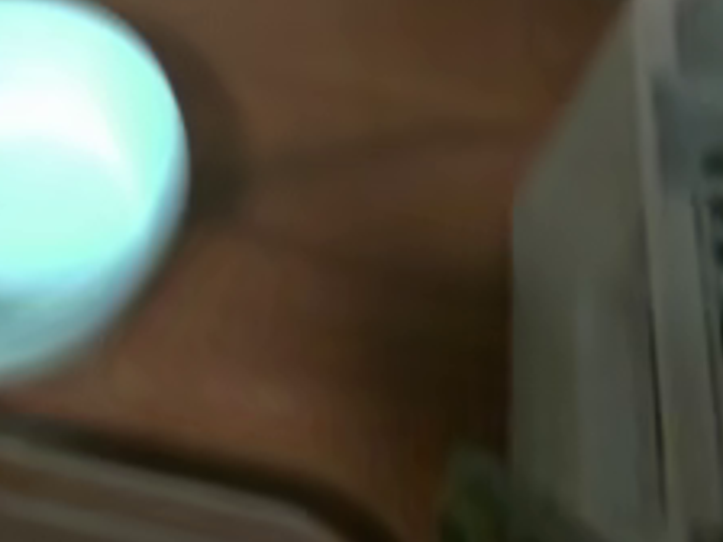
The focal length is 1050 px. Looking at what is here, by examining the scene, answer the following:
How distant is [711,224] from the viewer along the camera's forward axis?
32.1 centimetres

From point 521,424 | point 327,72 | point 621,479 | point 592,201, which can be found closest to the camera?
point 621,479

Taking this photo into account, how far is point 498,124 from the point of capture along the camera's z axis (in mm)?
354

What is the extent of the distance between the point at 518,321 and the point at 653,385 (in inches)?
4.23

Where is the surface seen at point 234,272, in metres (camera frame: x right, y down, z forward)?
(-0.039, 0.001, 0.322)

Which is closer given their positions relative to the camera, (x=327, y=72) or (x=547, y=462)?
(x=547, y=462)

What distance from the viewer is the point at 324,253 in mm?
328

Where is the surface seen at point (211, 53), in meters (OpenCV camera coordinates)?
(-0.051, -0.075, 0.356)

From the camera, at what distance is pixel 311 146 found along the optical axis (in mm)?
344

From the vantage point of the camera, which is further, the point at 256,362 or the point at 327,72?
the point at 327,72

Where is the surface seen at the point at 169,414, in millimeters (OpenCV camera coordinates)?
(-55, 41, 300)

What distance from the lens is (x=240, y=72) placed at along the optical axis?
35.4 cm

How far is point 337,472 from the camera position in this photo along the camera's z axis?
30.0cm

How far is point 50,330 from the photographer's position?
29.2 centimetres

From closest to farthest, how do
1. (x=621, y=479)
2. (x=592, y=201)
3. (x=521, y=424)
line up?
(x=621, y=479) → (x=592, y=201) → (x=521, y=424)

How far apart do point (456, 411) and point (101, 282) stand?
0.105 m

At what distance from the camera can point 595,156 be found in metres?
0.263

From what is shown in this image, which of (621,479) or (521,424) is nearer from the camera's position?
(621,479)

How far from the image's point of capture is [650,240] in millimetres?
221

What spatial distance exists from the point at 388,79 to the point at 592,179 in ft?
0.366

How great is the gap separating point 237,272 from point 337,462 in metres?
0.063

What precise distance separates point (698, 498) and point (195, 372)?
150mm

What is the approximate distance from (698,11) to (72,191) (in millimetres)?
182
